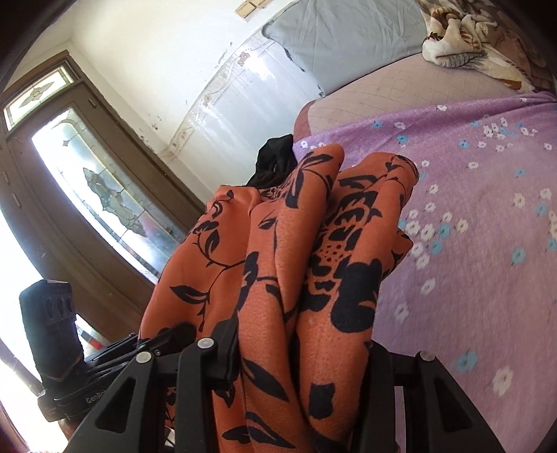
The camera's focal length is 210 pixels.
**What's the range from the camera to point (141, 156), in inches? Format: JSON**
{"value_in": 40.4}

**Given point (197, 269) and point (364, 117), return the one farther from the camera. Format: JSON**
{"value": "point (364, 117)"}

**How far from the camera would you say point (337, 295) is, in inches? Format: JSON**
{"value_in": 3.0}

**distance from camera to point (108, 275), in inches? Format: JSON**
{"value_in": 31.6}

